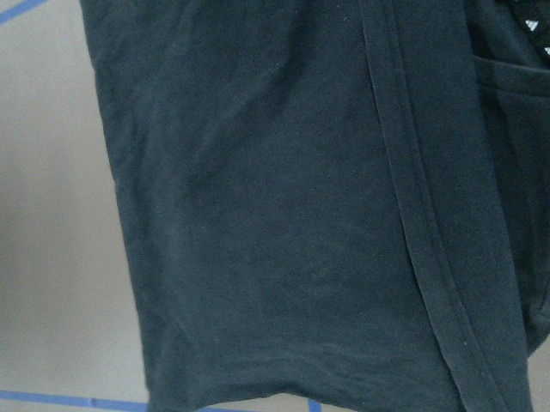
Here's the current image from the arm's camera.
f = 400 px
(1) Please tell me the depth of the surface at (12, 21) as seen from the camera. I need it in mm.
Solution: 343
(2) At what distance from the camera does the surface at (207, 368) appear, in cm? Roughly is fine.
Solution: 28
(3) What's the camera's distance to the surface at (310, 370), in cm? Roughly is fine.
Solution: 26
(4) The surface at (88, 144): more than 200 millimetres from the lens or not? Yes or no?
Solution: yes
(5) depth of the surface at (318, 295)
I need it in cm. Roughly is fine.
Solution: 25
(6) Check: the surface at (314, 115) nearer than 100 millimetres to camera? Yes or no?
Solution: no
